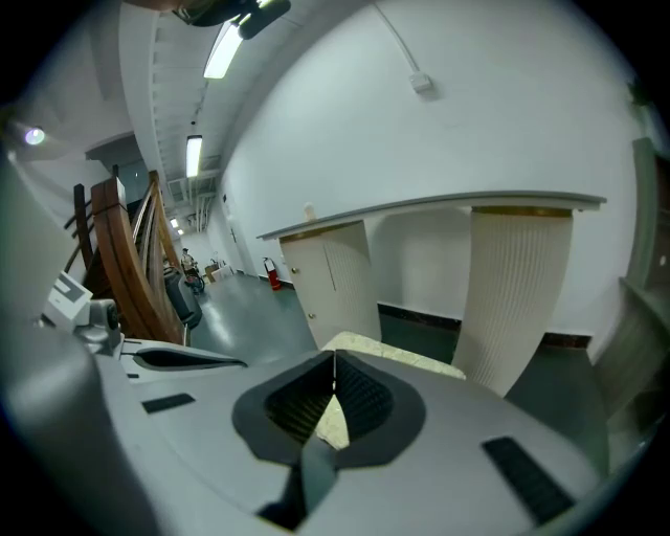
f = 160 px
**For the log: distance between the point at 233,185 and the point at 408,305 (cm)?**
The distance is about 295.4 centimetres.

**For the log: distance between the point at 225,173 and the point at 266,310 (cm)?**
The distance is about 259.7 centimetres.

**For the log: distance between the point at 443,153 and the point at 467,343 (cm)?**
The distance is about 81.2 centimetres.

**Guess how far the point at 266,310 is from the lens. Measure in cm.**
Roughly 167.0 centimetres.

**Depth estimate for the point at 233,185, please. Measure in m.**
Estimated at 2.175 metres.

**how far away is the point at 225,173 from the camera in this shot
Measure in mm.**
About 2278 millimetres.

